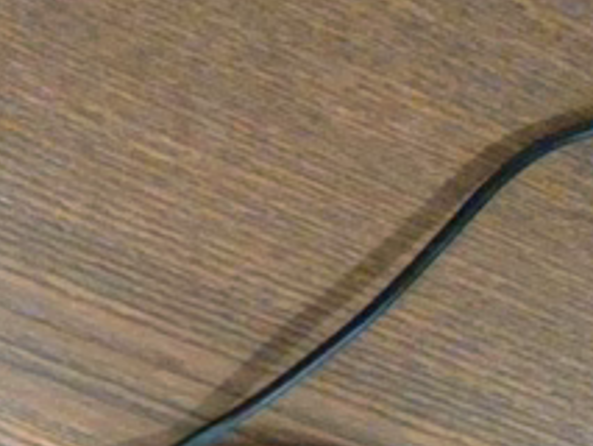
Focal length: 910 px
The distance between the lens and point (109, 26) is 202 millimetres.
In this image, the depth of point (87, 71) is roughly 202 millimetres.
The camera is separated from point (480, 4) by 200 millimetres.
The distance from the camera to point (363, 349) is 202 millimetres.
